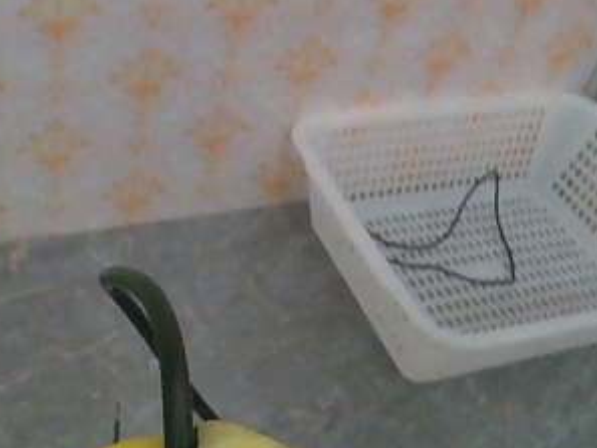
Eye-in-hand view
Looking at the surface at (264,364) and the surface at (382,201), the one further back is the surface at (382,201).
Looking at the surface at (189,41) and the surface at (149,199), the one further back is the surface at (149,199).
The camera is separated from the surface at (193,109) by 65.8cm.
